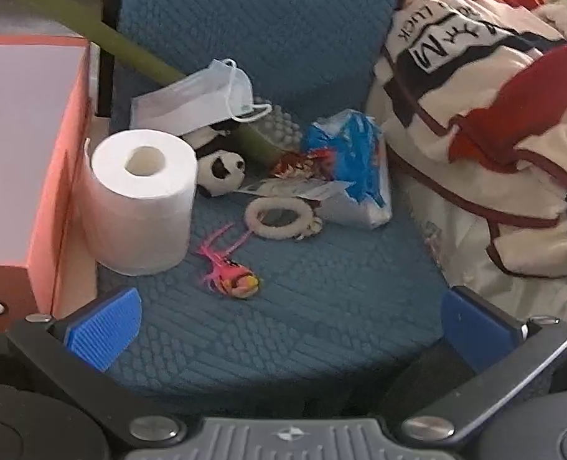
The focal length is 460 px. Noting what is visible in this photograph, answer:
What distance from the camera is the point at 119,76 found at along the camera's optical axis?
1.785 ft

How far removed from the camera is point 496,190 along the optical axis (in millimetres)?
455

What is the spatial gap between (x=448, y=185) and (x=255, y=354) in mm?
295

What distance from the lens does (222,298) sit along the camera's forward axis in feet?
1.442

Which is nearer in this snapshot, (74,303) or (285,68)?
(74,303)

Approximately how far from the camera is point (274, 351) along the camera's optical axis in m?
0.418

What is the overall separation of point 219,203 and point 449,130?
0.271 meters

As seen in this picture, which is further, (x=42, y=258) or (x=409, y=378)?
(x=409, y=378)

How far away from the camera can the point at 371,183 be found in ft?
1.803

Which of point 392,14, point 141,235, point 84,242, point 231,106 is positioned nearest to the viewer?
point 141,235

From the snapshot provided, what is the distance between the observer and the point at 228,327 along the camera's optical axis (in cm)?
42.3

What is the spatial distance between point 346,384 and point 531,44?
47.1 cm

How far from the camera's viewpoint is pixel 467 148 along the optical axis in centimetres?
46.6

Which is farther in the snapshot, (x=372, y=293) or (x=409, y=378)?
(x=372, y=293)

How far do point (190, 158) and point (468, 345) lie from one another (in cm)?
33.1

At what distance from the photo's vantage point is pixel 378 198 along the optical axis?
21.89 inches

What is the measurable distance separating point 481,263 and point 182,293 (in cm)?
31.1

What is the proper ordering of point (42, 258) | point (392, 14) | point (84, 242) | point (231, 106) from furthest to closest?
point (392, 14)
point (231, 106)
point (84, 242)
point (42, 258)

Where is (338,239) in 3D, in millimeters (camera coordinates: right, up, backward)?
(63, -11, -535)

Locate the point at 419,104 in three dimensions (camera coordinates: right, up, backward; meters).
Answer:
(0.166, 0.151, -0.539)

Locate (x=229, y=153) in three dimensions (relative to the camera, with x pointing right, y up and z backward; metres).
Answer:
(-0.059, 0.084, -0.512)

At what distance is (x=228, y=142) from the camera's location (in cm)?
52.9

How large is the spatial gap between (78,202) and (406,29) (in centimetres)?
45.6
